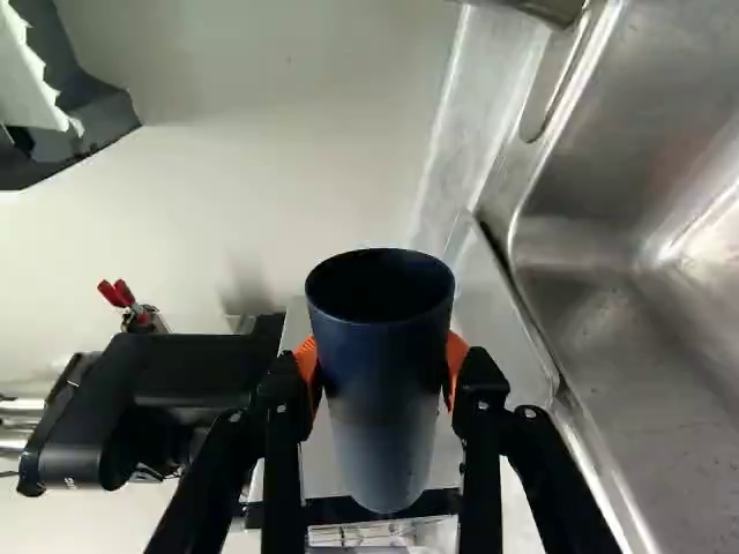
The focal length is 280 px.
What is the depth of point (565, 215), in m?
0.352
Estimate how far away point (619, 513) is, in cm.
20.3
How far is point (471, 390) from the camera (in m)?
0.125
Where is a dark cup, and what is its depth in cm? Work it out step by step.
Pixel: (378, 300)
Edges: (359, 502), (383, 248)
Size in the image = sqrt((383 - 359)^2 + (502 - 248)^2) = 255 px
True size ≈ 15.5 cm
Distance = focal length * true size / size in the image = 280 * 15.5 / 255 = 17.0 cm
